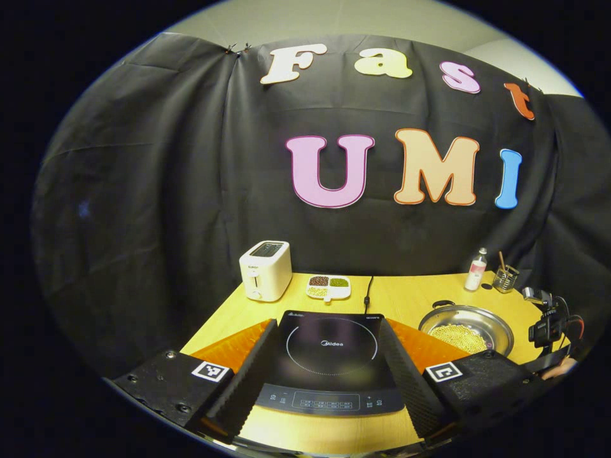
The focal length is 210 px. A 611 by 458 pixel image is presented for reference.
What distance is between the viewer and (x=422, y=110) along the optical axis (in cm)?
50.9

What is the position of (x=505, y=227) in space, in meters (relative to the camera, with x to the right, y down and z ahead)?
(0.808, -0.014, 0.528)

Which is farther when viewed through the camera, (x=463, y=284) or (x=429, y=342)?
(x=463, y=284)

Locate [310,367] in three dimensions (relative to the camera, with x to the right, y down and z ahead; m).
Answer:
(0.000, 0.301, 0.303)

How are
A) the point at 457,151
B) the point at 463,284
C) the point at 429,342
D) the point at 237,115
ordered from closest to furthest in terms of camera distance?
the point at 429,342 → the point at 457,151 → the point at 463,284 → the point at 237,115

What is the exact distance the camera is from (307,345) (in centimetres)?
36.9

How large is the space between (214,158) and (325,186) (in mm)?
470

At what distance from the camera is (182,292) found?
66.1 cm

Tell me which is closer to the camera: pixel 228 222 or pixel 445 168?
pixel 445 168

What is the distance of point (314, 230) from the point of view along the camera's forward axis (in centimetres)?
75.7

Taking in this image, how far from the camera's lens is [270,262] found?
0.59 m

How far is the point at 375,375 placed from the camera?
10.47 inches

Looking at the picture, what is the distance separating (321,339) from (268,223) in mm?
532

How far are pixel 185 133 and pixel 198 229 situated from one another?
0.43m

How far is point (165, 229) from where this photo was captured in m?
0.60

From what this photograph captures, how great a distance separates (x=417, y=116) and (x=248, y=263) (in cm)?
78.9

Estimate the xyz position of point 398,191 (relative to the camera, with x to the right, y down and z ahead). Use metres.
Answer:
(0.311, -0.148, 0.622)

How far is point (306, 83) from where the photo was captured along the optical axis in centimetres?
59.0

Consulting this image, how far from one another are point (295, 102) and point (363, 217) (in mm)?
557

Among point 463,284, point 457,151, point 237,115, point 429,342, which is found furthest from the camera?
point 237,115

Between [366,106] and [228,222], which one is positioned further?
[228,222]

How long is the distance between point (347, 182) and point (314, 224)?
212mm

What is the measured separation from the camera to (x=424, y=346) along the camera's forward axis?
8.6 centimetres
